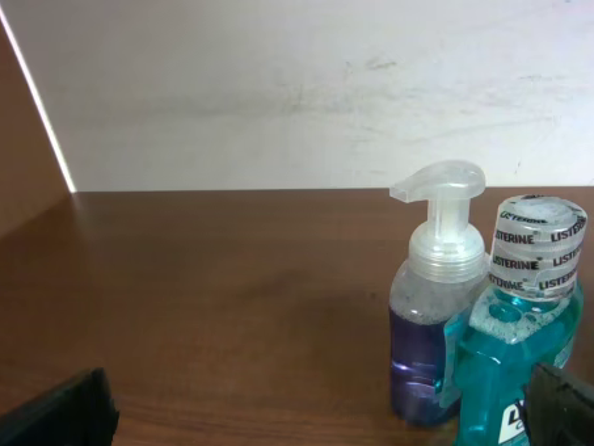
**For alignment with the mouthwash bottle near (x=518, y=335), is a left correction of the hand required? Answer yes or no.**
no

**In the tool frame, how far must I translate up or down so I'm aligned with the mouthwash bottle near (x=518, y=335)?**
3.3 cm down

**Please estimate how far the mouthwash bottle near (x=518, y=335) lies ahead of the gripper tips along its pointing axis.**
approx. 5.9 cm

